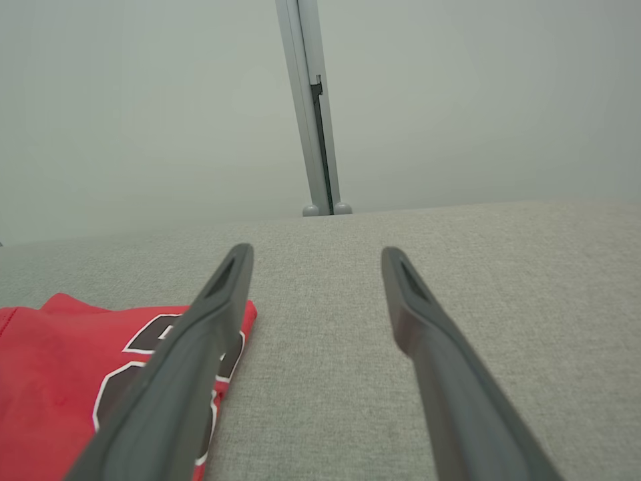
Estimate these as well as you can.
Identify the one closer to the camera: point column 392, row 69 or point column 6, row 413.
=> point column 6, row 413
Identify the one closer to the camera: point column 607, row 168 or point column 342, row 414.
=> point column 342, row 414
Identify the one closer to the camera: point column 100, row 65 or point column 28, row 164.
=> point column 100, row 65
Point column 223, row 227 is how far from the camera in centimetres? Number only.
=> 43.4
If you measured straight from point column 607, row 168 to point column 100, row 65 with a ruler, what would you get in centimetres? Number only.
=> 98.9
